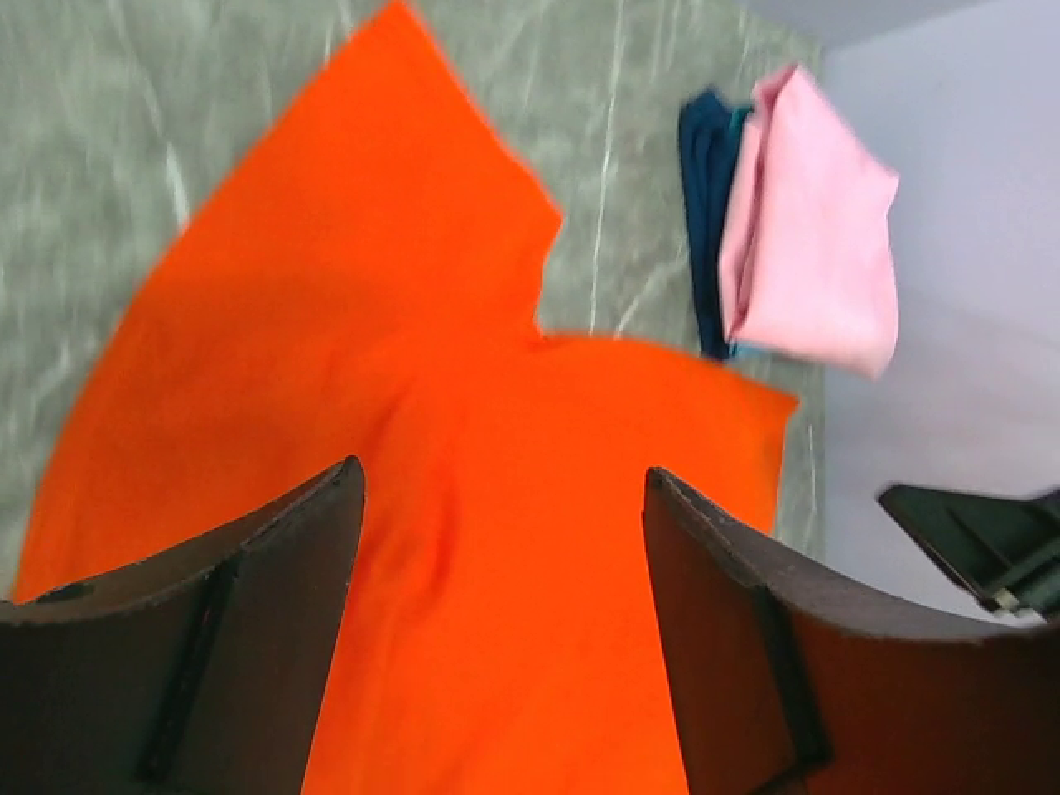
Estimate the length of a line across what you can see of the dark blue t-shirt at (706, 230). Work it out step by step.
Actual size ≈ 19.2 cm
Endpoints: (698, 337), (717, 92)
Size in the image = sqrt((717 - 698)^2 + (337 - 92)^2) = 246 px
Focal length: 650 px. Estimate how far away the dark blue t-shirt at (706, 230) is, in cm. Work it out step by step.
Depth = focal length * actual size / size in the image = 650 * 19.2 / 246 = 50.7 cm
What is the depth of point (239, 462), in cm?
27.1
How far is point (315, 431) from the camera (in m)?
0.295
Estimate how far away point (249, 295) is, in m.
0.273
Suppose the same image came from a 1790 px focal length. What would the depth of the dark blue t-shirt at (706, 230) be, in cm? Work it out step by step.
Depth = focal length * actual size / size in the image = 1790 * 19.2 / 246 = 139.7 cm
